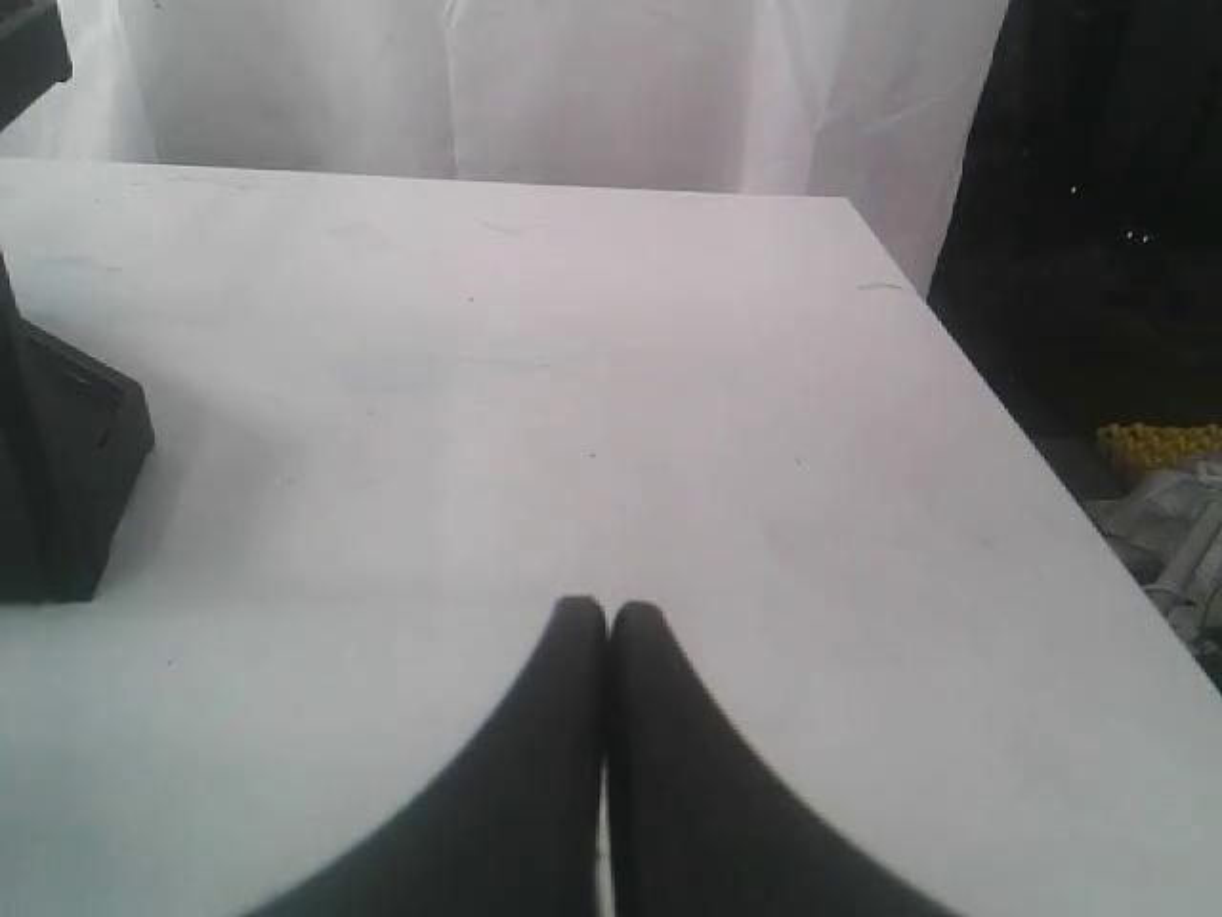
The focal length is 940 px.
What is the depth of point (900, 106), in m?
0.77
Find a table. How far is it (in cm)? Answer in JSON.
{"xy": [575, 383], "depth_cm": 48.1}
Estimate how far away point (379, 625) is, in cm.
33.8
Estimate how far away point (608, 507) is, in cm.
39.9
